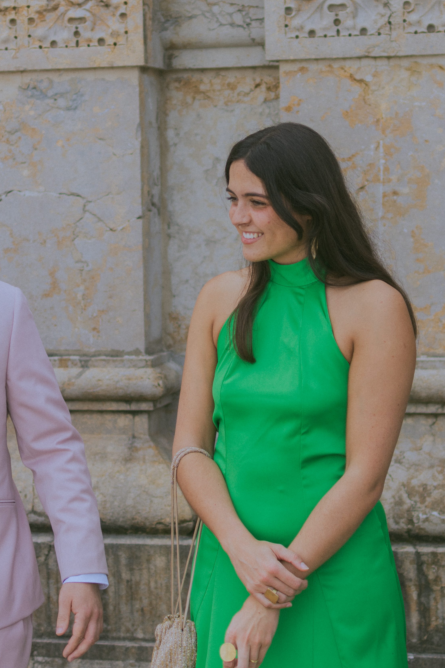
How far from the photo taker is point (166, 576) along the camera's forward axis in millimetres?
3176

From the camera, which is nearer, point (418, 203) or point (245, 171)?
point (245, 171)

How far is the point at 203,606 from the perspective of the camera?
228 cm

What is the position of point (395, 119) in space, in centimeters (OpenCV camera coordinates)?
(49, -61, 304)

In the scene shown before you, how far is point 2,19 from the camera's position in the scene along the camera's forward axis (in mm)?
3253

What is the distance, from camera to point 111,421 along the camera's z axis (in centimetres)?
332

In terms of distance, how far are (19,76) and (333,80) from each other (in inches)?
38.3

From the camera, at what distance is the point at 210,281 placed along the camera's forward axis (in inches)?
91.7

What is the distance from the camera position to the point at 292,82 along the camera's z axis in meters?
3.09

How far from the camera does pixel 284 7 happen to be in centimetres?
305

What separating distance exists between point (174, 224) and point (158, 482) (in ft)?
2.65

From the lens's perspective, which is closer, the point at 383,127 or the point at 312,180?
the point at 312,180

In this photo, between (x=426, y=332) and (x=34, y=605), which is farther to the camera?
(x=426, y=332)

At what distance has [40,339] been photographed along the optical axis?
2762 millimetres

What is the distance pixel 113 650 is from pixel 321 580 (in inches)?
48.9

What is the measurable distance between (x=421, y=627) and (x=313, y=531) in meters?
1.13

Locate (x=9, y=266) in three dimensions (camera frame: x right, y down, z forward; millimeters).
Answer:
(-656, -208, 3361)

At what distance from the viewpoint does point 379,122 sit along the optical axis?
3052 millimetres

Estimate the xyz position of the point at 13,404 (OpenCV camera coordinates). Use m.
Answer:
(-0.45, 0.15, 2.38)

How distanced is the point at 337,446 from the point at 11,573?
0.74m

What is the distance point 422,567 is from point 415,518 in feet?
0.43
